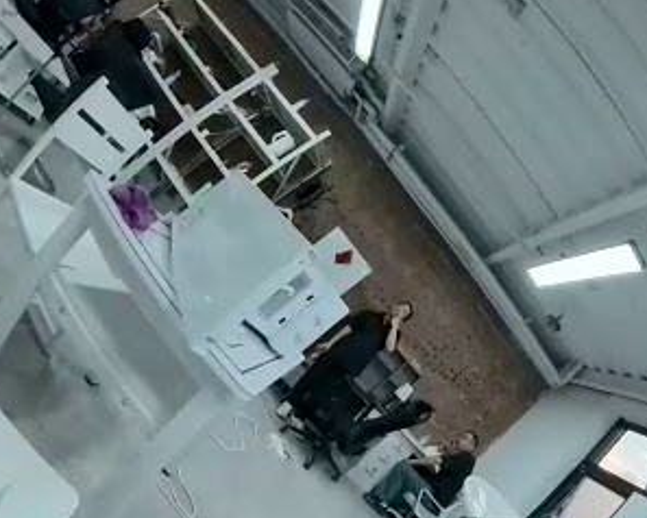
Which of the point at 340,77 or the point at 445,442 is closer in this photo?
the point at 445,442

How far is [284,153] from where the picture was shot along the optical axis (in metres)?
3.477

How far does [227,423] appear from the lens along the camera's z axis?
79.72 inches

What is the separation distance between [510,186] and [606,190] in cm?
100.5

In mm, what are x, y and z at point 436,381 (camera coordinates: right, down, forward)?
(1257, 1396, 3483)

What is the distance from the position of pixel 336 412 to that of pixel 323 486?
0.629 metres

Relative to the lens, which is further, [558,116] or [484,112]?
[484,112]

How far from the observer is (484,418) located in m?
3.364

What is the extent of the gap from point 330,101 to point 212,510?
419.5 centimetres

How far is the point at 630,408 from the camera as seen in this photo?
211.6 cm

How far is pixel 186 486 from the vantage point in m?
1.250

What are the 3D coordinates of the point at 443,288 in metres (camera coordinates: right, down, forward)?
(1.372, 0.304, 3.735)

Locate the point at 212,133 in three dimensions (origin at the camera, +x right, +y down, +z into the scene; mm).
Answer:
(-1245, -1384, 3928)

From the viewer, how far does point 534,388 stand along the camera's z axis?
3434 millimetres

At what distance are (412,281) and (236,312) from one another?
3424 millimetres

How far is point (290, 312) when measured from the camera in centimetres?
97.2

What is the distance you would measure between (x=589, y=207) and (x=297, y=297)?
221.8cm

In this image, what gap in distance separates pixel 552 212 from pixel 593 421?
7.658ft

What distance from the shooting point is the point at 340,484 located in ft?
8.110

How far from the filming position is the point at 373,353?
301.8cm

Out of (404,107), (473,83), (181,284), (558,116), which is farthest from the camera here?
(404,107)

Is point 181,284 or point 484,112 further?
point 484,112

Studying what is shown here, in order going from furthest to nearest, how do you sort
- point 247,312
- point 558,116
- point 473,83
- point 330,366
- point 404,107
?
point 404,107 → point 330,366 → point 473,83 → point 558,116 → point 247,312
